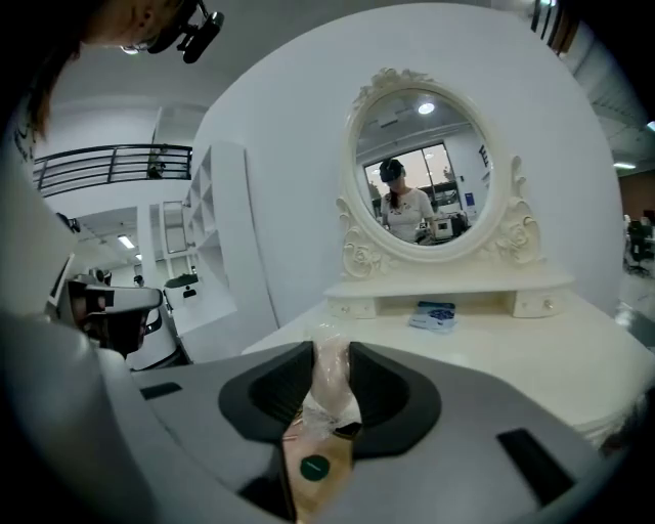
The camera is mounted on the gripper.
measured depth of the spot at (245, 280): 35.7 inches
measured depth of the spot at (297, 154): 26.0 inches
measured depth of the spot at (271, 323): 40.7 inches
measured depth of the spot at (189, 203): 49.7 inches
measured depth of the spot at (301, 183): 27.0 inches
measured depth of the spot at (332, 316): 21.3 inches
